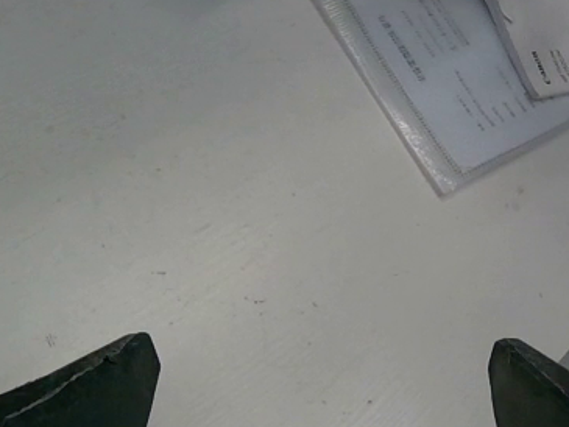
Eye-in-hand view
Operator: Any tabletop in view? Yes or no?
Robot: Yes.
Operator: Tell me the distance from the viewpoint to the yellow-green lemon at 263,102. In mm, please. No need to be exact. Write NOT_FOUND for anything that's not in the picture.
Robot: NOT_FOUND
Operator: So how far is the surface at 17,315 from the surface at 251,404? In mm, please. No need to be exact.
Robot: Approximately 128 millimeters.
